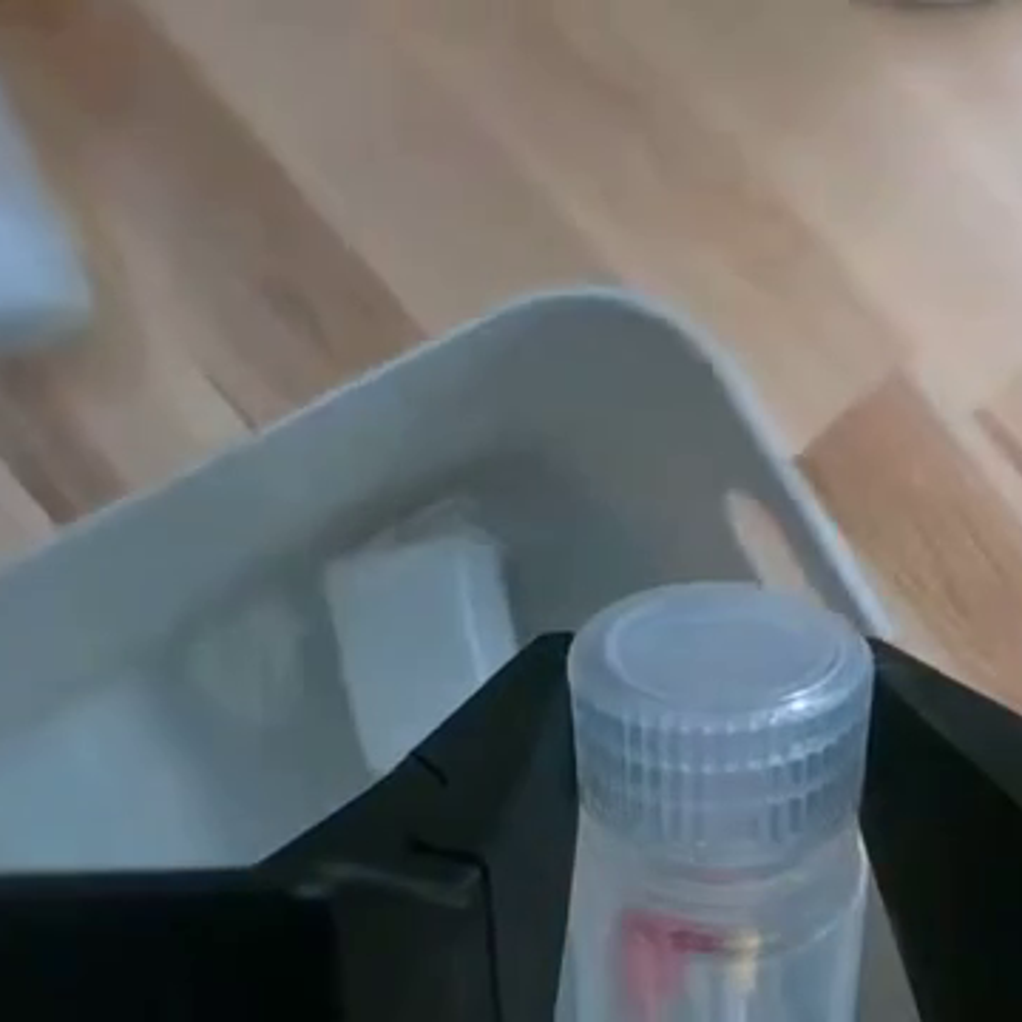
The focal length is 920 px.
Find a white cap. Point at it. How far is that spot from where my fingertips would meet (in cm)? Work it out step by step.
Where the fingertips would meet: pixel (723, 669), depth ≈ 10.9 cm
White cap: pixel (719, 668), depth ≈ 9.3 cm
Ahead = object depth - fingertip depth = 9.3 - 10.9 = -1.6 cm
Right of the fingertips ≈ -0.2 cm
Down from the fingertips ≈ -0.3 cm
Total distance = √(ahead² + right² + down²) = √((-1.6)² + (-0.2)² + (-0.3)²) = 1.6 cm
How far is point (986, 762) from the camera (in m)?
0.072
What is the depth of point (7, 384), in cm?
19.8
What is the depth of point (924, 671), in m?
0.094
